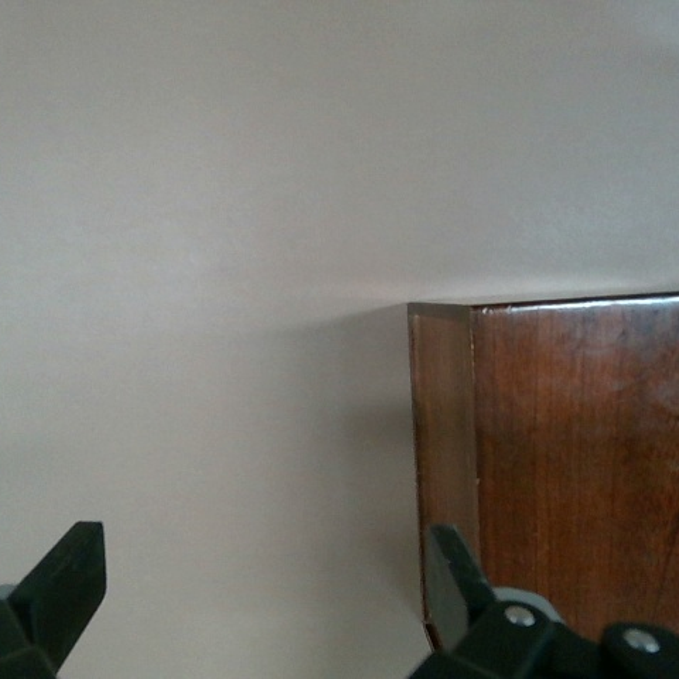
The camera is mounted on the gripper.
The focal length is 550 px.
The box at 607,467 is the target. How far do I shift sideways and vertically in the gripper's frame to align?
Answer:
right by 20.9 centimeters / down by 3.3 centimeters
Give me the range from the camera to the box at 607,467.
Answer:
35.2 centimeters
